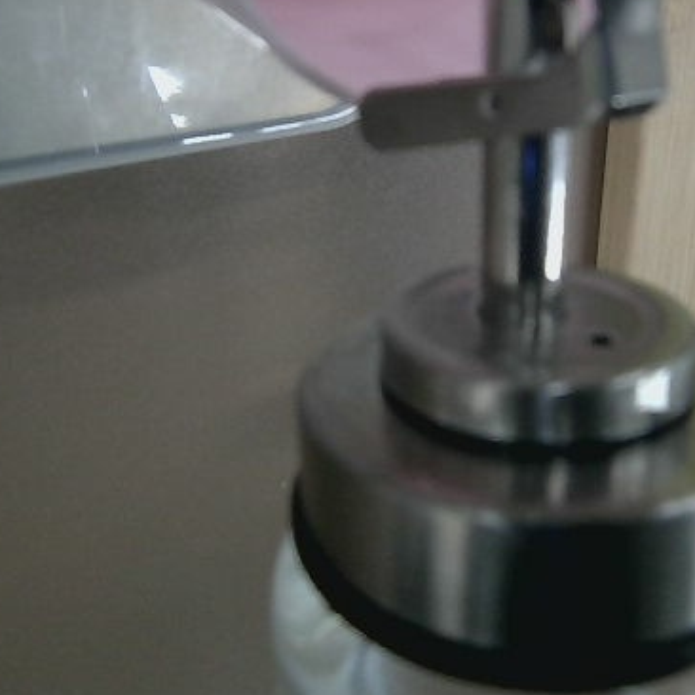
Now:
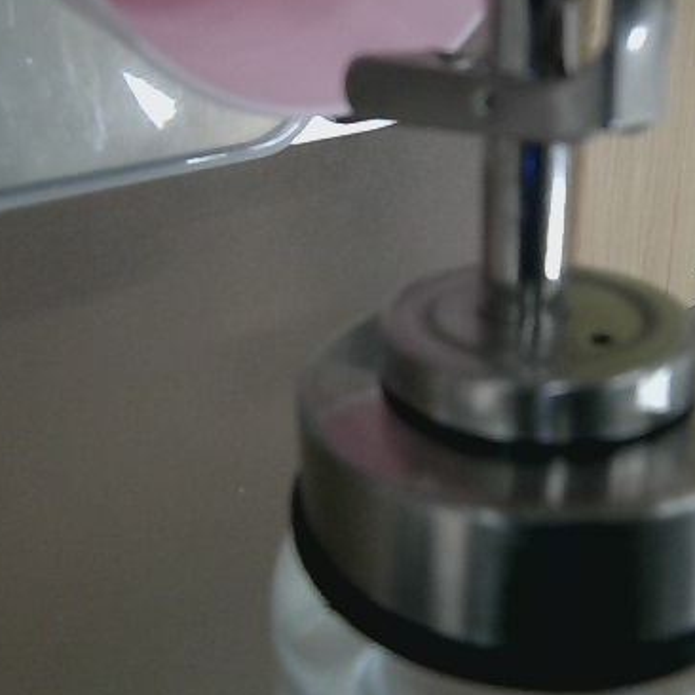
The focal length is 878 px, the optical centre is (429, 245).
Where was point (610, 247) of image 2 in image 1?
[664, 244]
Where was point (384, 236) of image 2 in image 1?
[438, 223]
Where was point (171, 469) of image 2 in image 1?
[215, 463]
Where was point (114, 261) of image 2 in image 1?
[167, 240]
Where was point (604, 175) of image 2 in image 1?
[661, 166]
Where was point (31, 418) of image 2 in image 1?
[75, 405]
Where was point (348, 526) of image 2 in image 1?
on the gripper
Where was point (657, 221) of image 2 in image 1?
out of view
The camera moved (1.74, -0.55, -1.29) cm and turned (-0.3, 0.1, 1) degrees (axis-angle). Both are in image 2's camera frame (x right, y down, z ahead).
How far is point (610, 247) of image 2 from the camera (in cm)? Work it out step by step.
In image 1: (664, 244)
Lens distortion: small
Corrected for the turn = (664, 244) rotated by (0.3, -0.1, -1) degrees = (662, 235)
Disparity in x = 662 - 610 = 52 px
Pixels from centre = 662 - 429 = 233 px
Depth = (focal length * move right - pixels from centre * move ahead) / disparity = (878 * 1.74 - 233 * (-1.29)) / 52 = (1527.72 - (-300.57)) / 52 = 1828.29 / 52 = 35.2 cm
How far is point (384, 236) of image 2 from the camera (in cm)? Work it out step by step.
In image 1: (438, 223)
Lens distortion: small
Corrected for the turn = (438, 223) rotated by (0.3, -0.1, -1) degrees = (436, 218)
Disparity in x = 436 - 384 = 52 px
Pixels from centre = 436 - 429 = 7 px
Depth = (focal length * move right - pixels from centre * move ahead) / disparity = (878 * 1.74 - 7 * (-1.29)) / 52 = (1527.72 - (-9.03)) / 52 = 1536.75 / 52 = 29.6 cm
